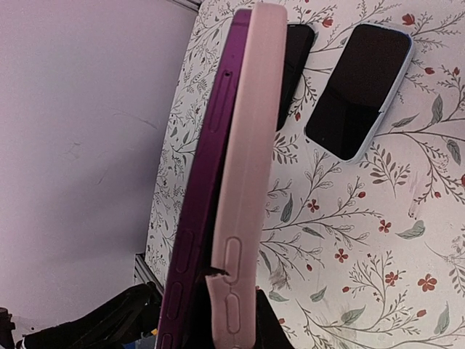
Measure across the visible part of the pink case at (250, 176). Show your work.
Actual size ≈ 1.1 cm
Edges: (224, 174), (268, 178)
Size in pixels = √((268 - 224)² + (178 - 174)²) = 44 px
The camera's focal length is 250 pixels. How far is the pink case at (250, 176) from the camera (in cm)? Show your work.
Depth = focal length · actual size / size in pixels = 250 · 1.1 / 44 = 6.2 cm
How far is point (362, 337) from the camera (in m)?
0.188
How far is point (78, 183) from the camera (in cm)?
52.9
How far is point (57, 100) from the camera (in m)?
0.450
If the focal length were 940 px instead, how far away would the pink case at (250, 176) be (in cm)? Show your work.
Depth = focal length · actual size / size in pixels = 940 · 1.1 / 44 = 23.5 cm
